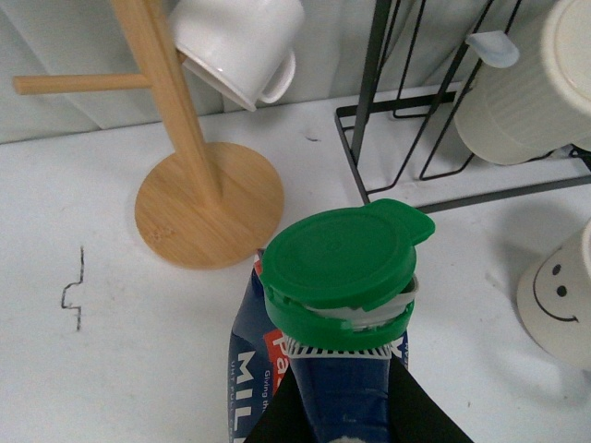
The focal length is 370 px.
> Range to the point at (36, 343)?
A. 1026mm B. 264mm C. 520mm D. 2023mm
B.
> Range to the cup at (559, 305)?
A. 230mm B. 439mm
A.
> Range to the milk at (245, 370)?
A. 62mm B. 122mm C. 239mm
B.
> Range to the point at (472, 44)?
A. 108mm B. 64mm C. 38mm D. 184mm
D.
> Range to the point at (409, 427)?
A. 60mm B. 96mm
A.
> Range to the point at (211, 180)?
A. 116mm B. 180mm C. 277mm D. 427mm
C.
